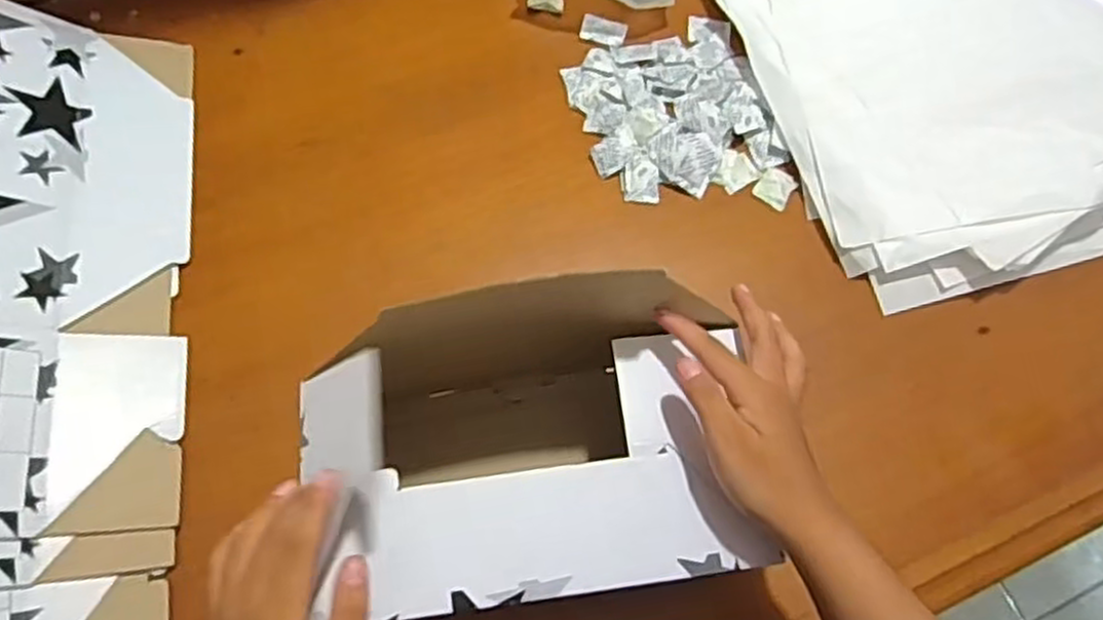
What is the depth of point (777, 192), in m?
0.685
